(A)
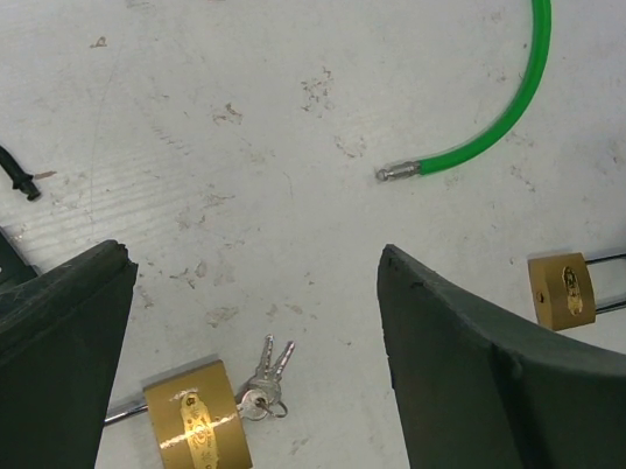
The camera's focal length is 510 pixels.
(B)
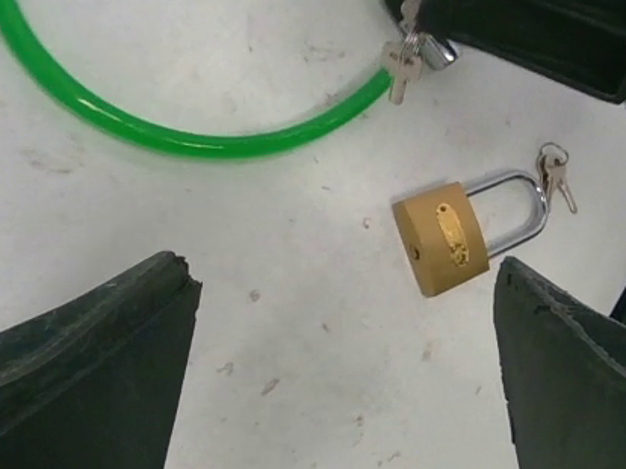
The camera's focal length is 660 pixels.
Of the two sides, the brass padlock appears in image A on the right.
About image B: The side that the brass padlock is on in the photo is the right.
